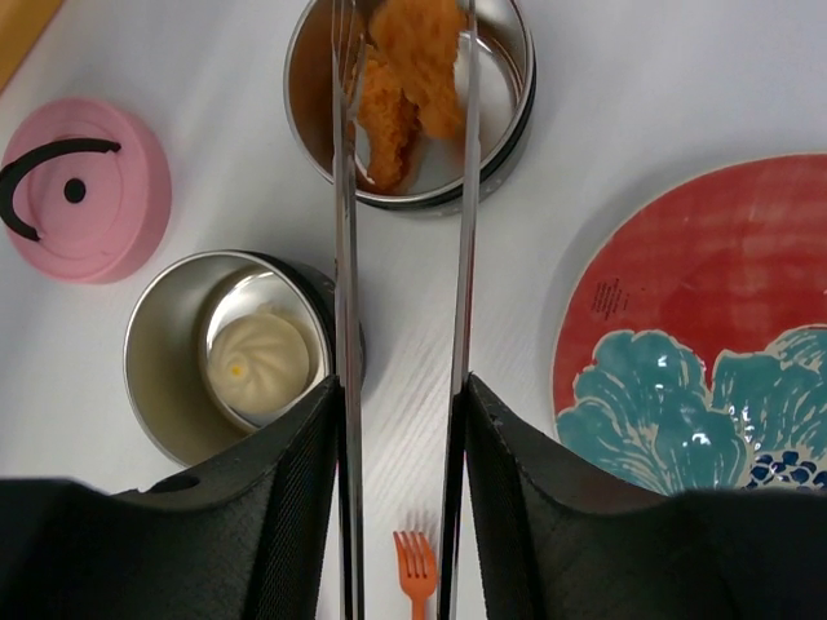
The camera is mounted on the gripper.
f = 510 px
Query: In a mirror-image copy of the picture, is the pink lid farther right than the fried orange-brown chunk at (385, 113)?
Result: Yes
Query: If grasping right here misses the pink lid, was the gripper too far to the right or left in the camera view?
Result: Right
